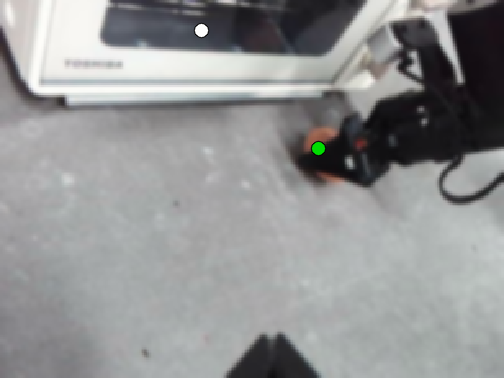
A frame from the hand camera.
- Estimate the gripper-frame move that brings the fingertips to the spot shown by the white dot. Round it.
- Left 2 inches, up 3 inches, forward 11 inches.
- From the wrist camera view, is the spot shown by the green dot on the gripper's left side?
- No.
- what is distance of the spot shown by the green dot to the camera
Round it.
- 18 inches.
